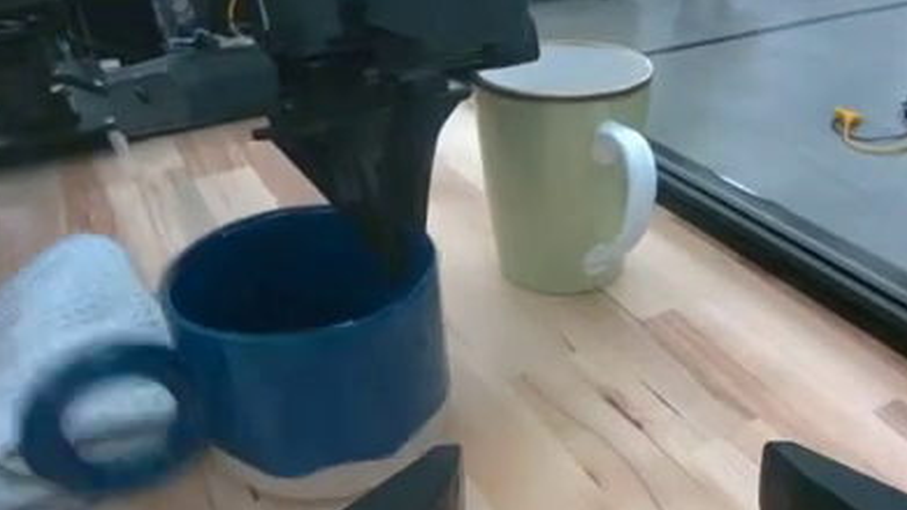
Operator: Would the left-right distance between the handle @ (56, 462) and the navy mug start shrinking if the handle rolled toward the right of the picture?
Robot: Yes.
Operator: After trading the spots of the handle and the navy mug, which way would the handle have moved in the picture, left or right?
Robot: Right.
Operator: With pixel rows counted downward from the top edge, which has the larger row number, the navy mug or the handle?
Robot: The handle.
